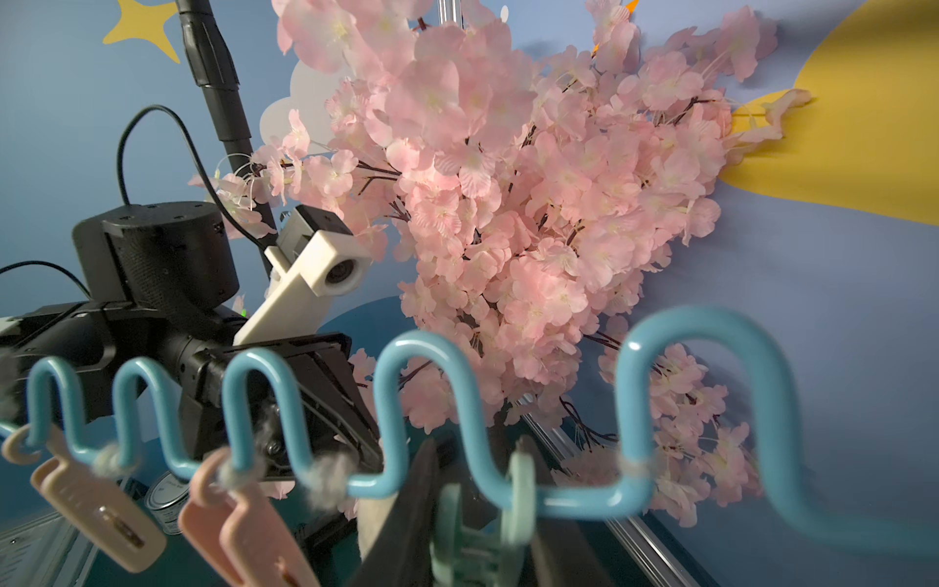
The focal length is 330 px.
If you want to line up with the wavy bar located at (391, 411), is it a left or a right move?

left

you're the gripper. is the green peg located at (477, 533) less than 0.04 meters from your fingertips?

yes

